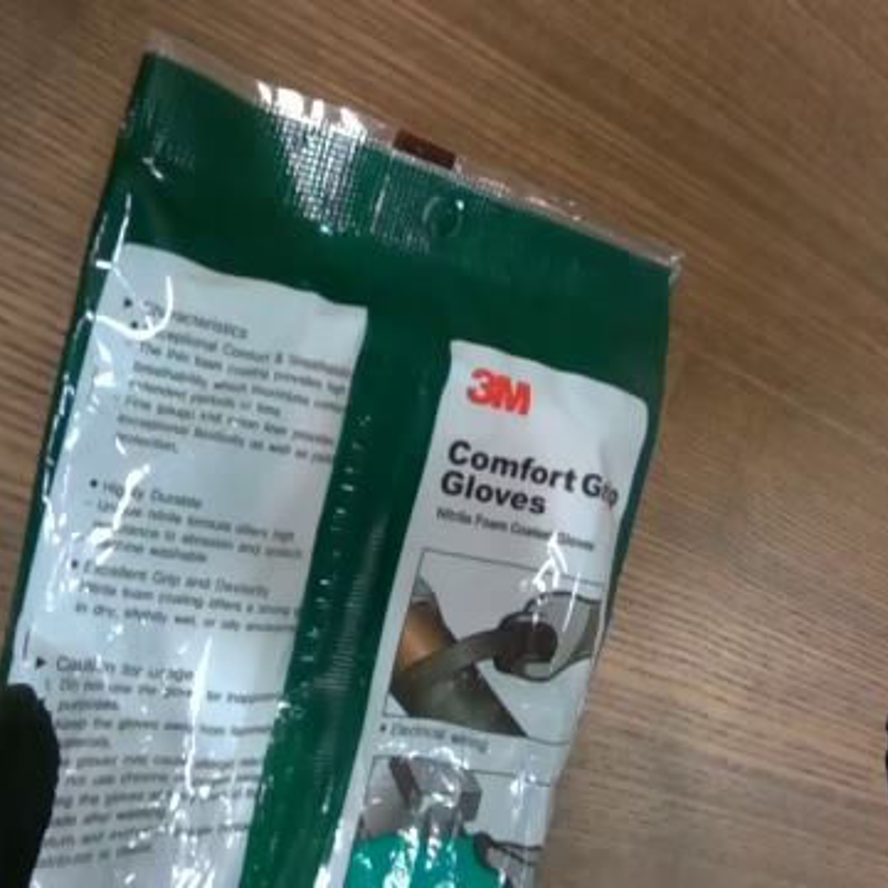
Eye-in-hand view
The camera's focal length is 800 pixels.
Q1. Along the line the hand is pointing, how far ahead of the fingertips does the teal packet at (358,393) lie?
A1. Estimated 3.5 inches.

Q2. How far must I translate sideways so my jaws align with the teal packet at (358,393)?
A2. Roughly 0.9 inches to the left.

